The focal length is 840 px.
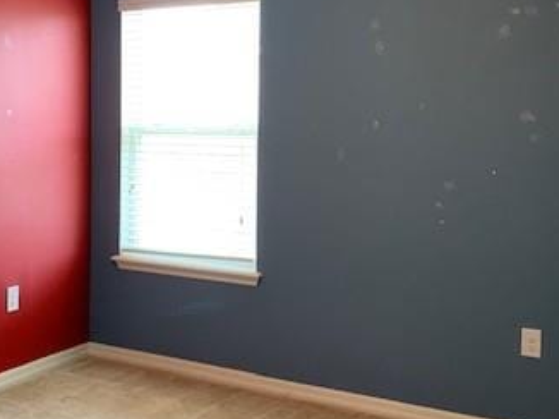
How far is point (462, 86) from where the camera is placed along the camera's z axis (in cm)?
364

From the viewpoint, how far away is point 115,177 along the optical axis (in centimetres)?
448

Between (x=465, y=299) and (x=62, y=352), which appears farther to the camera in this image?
(x=62, y=352)

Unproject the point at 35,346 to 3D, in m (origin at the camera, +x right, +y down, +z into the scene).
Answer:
(-1.25, 0.70, 4.23)

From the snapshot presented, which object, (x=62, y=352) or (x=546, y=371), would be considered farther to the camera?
(x=62, y=352)

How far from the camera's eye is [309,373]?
13.3 ft

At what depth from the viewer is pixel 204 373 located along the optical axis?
4.28 metres

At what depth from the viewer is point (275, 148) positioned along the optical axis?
404 centimetres

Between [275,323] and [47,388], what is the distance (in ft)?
3.75

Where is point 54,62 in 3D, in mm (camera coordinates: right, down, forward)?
(-1165, -758, 4216)

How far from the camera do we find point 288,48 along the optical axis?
13.0 ft

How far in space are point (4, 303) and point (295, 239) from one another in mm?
1453

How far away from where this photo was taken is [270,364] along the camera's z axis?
4.13 meters

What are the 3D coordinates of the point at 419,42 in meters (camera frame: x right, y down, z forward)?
(0.60, -0.73, 3.69)

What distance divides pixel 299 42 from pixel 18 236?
168cm

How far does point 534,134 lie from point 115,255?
7.27 feet

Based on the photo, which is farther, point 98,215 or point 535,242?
point 98,215

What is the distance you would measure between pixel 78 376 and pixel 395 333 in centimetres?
159

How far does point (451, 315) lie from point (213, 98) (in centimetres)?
153

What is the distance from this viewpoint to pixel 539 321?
358 cm

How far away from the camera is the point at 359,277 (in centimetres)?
390
